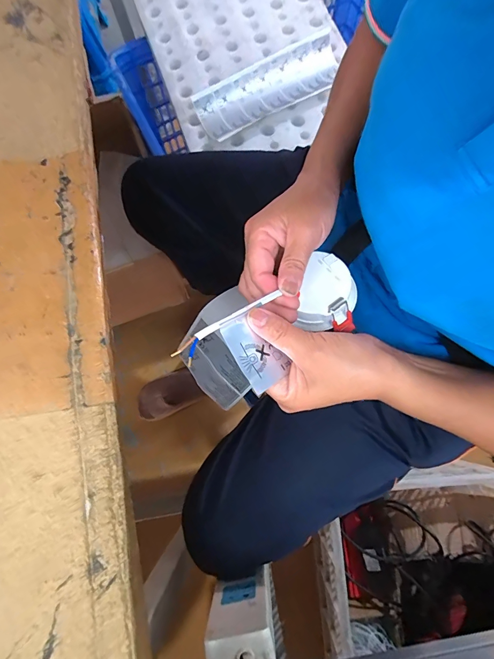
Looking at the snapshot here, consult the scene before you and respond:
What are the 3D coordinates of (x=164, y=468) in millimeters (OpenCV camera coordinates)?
(-219, 367, 940)

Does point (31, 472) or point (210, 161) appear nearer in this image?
point (31, 472)

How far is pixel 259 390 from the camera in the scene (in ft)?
0.804

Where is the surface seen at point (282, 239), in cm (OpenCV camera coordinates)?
(2.8, -7.2, 28.3)

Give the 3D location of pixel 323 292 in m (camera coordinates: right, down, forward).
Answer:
(0.064, -0.031, 0.295)

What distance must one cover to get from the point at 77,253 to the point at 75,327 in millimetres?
60

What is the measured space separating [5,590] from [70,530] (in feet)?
0.168

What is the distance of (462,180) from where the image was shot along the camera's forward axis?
0.689ft

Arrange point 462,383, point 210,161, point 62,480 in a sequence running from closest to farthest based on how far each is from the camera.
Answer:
point 62,480 < point 462,383 < point 210,161

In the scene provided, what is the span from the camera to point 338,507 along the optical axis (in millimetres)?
375

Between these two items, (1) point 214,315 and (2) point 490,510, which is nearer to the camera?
(1) point 214,315

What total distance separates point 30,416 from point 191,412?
783mm

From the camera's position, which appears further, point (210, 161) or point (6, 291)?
point (210, 161)

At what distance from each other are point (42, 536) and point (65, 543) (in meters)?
0.016

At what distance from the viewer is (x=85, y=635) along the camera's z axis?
0.219 meters

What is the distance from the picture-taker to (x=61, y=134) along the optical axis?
293 millimetres

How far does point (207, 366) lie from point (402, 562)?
1.977 feet

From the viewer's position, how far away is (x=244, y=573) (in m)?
0.389

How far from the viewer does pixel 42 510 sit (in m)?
0.236

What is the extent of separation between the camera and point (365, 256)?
0.330m

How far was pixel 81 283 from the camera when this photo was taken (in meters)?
0.267

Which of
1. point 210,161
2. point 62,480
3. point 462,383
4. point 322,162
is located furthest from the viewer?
point 210,161

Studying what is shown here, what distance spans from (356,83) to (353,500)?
408 millimetres
